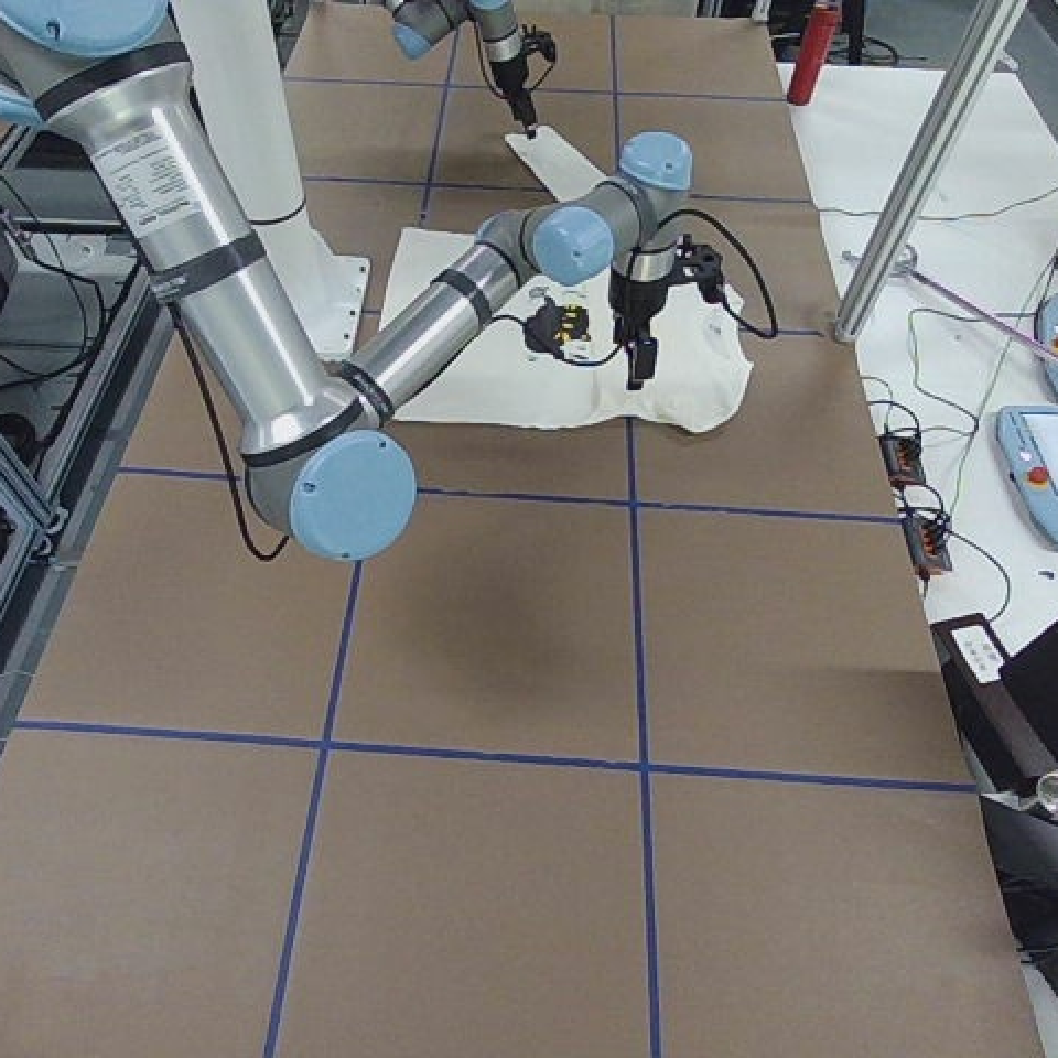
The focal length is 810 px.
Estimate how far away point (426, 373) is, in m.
0.90
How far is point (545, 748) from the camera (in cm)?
101.6
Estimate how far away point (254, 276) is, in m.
0.64
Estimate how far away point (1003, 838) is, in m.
1.01
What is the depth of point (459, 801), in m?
0.98
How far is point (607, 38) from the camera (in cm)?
208.0
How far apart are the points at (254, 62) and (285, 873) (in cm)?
103.0
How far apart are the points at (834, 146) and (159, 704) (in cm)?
193.9
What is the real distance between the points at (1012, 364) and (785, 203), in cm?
53.7
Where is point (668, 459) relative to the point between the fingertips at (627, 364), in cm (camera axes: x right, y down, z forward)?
9.4, 12.0, 15.7
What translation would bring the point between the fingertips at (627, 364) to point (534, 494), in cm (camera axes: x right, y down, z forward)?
-12.1, 17.7, 11.5
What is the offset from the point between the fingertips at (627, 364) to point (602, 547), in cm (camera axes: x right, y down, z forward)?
-2.4, 25.6, 6.5
